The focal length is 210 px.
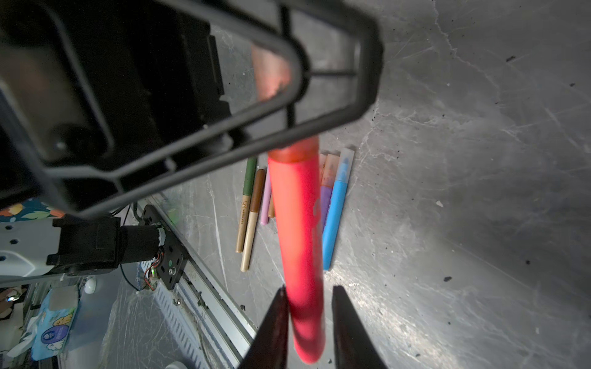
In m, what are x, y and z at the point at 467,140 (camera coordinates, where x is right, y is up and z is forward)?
(0.142, 0.032, 0.187)

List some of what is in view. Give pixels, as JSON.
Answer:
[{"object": "red pen", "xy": [299, 224]}, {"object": "cap", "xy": [271, 73]}]

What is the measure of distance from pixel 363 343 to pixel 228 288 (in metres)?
0.302

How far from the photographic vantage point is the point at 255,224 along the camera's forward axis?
29.7cm

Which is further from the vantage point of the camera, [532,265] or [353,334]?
[532,265]

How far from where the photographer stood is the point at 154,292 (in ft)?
1.320

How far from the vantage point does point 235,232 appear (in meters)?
0.321

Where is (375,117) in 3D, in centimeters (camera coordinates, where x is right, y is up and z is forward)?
(7.5, 6.4, 23.5)

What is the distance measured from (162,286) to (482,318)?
1.586 ft

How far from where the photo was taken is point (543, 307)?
0.148 meters

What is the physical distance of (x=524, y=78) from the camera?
173 millimetres

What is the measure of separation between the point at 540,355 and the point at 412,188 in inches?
5.40

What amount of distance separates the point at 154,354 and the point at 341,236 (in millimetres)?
411

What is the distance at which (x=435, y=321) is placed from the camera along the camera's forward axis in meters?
0.178

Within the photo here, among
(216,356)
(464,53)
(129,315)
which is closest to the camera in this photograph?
(464,53)

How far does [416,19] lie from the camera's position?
0.749 feet

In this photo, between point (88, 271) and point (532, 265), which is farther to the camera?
point (88, 271)

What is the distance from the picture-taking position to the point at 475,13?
200 mm
